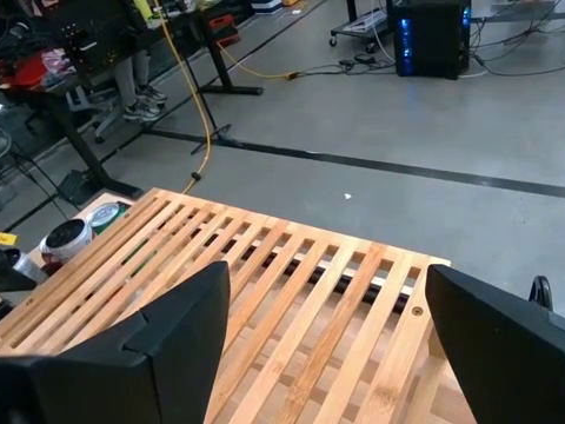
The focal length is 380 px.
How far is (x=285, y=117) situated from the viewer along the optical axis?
9.376 feet

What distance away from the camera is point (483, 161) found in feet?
6.229

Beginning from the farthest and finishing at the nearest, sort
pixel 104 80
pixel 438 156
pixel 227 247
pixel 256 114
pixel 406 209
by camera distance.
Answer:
pixel 104 80 → pixel 256 114 → pixel 438 156 → pixel 406 209 → pixel 227 247

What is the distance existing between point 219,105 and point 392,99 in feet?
4.990

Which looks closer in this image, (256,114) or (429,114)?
(429,114)

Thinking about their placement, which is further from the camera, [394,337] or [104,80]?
[104,80]

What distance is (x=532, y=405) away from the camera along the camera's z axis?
64mm

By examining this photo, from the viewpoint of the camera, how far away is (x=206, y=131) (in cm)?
301.9

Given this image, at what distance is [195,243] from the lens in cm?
42.2

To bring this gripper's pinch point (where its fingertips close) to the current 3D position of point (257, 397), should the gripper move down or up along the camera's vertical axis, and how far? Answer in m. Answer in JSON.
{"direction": "down", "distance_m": 0.114}

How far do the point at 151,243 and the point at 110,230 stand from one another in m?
0.079

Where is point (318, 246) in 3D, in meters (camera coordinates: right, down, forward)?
(0.035, 0.033, 0.368)

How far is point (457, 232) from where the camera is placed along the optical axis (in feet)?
5.301

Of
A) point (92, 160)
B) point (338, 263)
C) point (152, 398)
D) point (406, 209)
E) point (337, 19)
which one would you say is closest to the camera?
point (152, 398)

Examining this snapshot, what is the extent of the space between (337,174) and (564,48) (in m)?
1.825

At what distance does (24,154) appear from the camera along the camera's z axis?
345.4 centimetres

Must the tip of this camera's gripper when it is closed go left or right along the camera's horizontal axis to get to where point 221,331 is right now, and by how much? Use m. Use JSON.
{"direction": "left", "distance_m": 0.031}

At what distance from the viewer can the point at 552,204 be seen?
158.3 centimetres

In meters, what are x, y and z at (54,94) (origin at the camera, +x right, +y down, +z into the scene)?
(-1.319, -0.680, 2.267)

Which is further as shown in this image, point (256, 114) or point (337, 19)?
point (337, 19)

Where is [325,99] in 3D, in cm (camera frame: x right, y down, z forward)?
(33.1, -85.8, 290.4)

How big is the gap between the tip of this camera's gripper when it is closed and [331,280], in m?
0.231

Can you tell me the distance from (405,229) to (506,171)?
23.85 inches

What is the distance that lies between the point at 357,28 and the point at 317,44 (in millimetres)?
602

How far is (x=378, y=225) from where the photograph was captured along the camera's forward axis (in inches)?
69.81

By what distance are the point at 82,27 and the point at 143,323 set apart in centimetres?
247.8

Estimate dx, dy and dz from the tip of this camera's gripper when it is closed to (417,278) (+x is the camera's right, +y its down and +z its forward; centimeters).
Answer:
(9.5, 3.6, 20.2)
